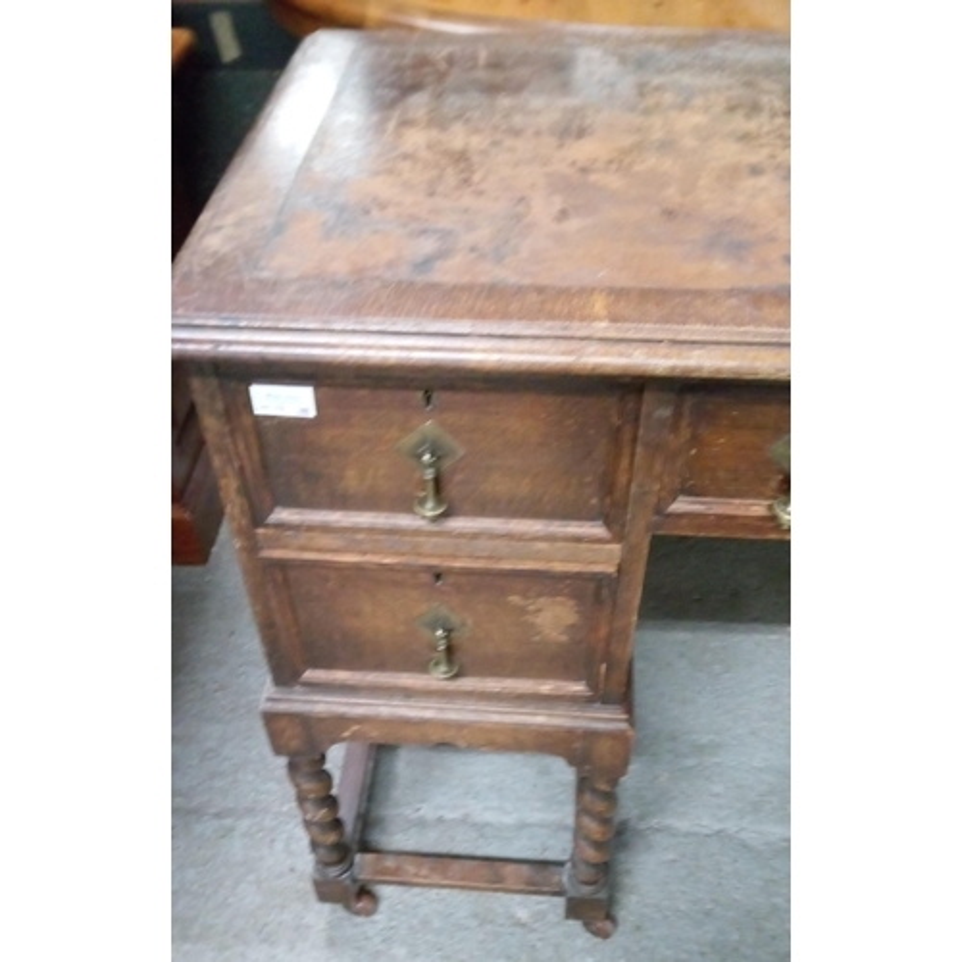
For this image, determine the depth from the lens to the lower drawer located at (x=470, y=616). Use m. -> ~1.36 m
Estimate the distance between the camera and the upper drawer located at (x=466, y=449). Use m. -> ~1.21 m
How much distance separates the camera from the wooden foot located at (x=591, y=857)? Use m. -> ~1.63 m
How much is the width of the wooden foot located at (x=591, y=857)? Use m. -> ~0.04 m
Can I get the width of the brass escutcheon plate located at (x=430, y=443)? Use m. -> ~0.05 m
